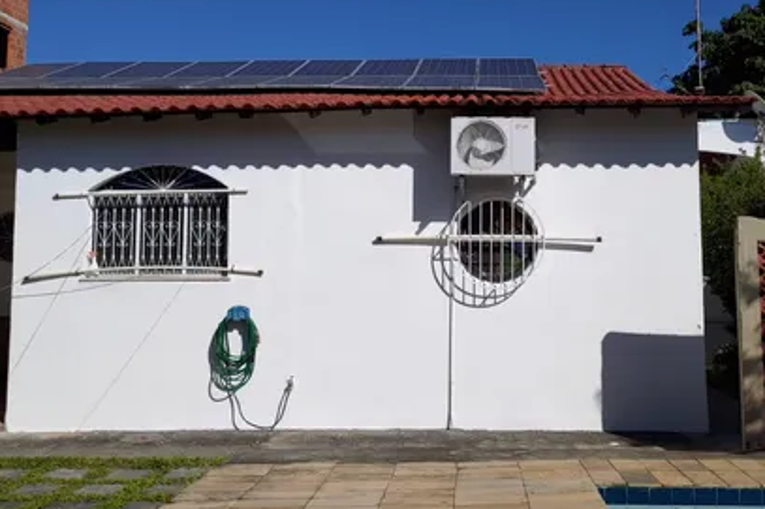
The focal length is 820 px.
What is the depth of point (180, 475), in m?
7.309
